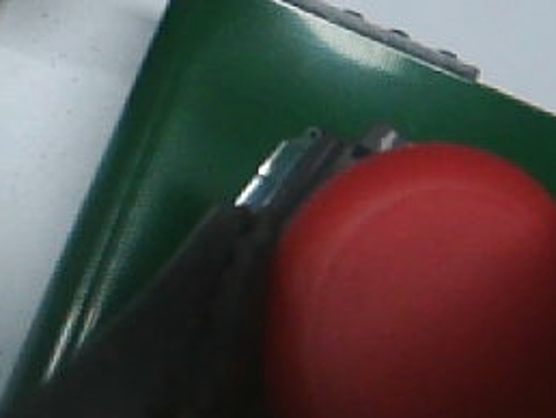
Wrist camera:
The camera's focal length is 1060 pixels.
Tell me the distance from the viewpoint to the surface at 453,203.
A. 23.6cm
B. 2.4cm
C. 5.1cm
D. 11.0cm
D
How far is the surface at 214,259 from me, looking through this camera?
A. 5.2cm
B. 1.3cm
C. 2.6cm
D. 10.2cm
D
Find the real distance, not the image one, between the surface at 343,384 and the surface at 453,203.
2.1cm
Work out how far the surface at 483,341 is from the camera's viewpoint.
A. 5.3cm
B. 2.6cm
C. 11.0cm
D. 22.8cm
C
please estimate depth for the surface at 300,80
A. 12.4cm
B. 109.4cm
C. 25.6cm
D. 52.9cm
C
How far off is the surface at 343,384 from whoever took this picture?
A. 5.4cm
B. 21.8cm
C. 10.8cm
C
